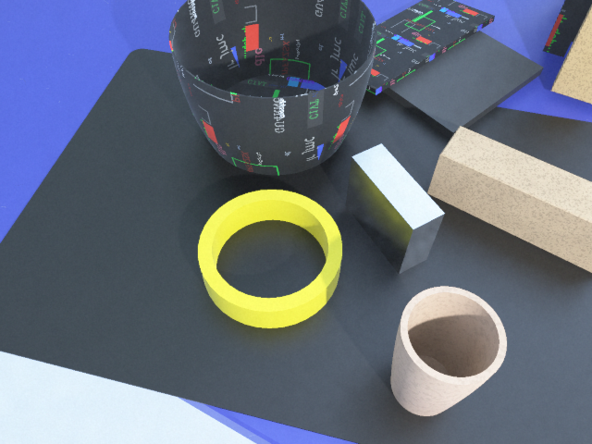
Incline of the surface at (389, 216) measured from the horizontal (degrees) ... 90
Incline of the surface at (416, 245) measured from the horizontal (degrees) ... 90
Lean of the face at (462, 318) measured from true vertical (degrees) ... 4
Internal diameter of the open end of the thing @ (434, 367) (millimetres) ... 44
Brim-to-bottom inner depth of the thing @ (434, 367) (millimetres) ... 70
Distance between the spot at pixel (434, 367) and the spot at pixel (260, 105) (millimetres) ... 193
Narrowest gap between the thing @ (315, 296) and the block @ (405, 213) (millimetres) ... 25
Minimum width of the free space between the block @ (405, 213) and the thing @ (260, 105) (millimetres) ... 32
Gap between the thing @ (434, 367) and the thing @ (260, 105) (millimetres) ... 142
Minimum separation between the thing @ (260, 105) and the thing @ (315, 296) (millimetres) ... 26
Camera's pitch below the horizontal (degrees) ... 55
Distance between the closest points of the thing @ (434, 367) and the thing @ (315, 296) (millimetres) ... 55
